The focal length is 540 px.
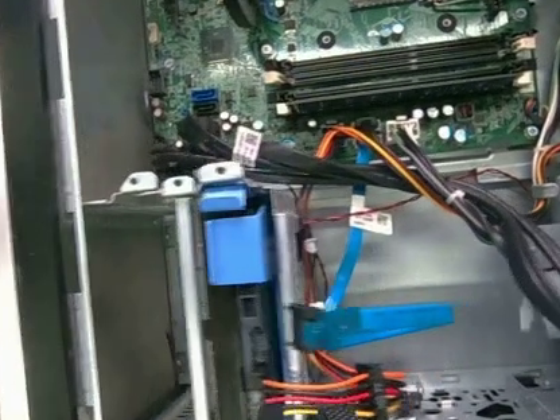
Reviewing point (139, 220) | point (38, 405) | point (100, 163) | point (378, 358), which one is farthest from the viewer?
point (378, 358)

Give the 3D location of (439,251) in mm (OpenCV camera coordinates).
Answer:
(104, 27, 350)

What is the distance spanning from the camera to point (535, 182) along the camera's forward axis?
1.025ft

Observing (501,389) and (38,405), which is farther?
(501,389)

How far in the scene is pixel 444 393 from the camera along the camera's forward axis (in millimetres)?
331

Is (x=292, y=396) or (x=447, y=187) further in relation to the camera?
(x=447, y=187)

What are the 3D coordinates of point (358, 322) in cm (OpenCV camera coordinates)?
(2.6, 3.7, 17.4)

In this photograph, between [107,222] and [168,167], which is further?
[168,167]

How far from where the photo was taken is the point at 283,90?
0.340 metres

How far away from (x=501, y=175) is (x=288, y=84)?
14.4 centimetres

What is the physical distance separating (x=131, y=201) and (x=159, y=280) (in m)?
0.133

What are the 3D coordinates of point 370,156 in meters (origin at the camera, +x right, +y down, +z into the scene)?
(0.051, -0.030, 0.305)

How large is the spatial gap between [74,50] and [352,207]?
0.160 m

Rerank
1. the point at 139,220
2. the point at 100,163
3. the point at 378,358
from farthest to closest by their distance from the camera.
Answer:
the point at 378,358 > the point at 139,220 > the point at 100,163

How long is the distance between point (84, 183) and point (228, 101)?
0.146m

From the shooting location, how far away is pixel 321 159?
0.279 meters

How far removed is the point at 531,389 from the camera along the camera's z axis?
12.71 inches

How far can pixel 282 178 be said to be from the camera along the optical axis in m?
0.288

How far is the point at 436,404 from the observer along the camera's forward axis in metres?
0.313

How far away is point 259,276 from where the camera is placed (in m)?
0.206

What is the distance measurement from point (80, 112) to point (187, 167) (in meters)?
0.098

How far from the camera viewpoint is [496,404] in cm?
30.6

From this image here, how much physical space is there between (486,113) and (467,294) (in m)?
0.115
